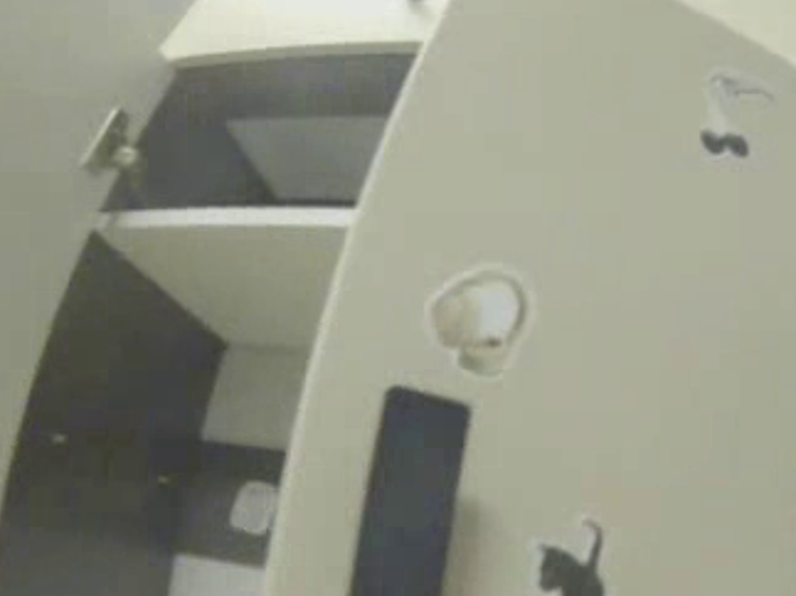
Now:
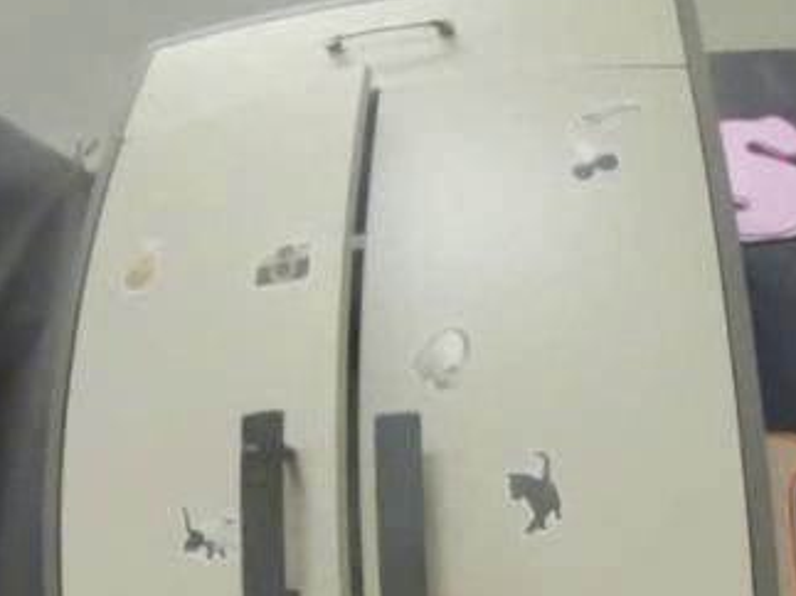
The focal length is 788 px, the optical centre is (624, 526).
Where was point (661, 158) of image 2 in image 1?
[789, 184]
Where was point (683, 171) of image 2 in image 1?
out of view
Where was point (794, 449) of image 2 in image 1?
out of view
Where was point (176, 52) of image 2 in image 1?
out of view
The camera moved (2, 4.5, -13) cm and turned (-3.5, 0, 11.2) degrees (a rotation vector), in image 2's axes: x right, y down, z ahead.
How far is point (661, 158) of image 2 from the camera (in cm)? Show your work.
In image 1: (789, 184)
Lens distortion: too large to triangulate
Estimated depth ≈ 52.9 cm
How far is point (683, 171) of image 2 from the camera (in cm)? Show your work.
In image 1: out of view, so can't triangulate
Estimated depth ≈ 52.8 cm
